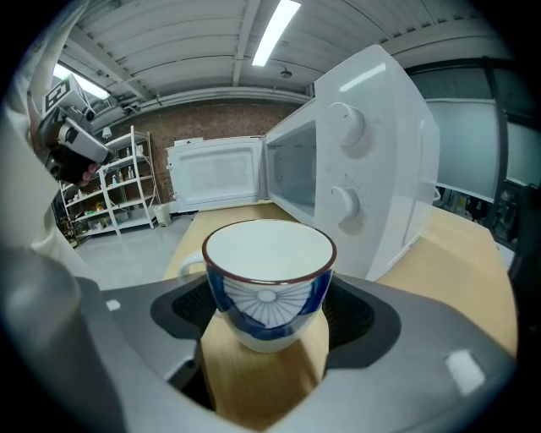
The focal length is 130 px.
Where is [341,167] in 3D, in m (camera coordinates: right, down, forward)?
(0.072, -0.046, 0.118)

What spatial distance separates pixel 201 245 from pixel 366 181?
0.995 ft

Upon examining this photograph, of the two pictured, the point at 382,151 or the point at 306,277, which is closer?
the point at 306,277

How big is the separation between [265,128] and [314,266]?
3.288 m

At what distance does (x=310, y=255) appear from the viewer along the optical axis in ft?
0.211

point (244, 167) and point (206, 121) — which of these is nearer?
point (244, 167)

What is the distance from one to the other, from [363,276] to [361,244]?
0.115ft

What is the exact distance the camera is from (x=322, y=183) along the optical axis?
0.508ft

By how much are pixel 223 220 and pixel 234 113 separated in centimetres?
307.1

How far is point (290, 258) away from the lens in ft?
0.208

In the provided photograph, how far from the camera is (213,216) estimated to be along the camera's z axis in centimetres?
41.5

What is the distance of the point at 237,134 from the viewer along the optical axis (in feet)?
8.399

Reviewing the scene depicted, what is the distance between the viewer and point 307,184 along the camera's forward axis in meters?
0.539

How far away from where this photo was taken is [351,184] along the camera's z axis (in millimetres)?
111

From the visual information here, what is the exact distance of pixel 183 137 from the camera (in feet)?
7.342

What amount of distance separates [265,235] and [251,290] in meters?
0.039

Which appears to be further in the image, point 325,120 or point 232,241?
point 325,120

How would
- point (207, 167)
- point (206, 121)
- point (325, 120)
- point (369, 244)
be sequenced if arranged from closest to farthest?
point (369, 244), point (325, 120), point (207, 167), point (206, 121)

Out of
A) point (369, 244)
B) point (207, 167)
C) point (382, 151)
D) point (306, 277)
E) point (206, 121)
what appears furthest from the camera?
point (206, 121)

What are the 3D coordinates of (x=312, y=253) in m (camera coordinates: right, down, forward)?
(0.022, 0.022, 0.066)

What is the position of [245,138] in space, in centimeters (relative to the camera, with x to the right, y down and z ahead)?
(-9.3, -26.2, 40.7)

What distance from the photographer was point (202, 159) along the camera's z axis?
39.8 cm

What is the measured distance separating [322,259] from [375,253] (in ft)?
0.257
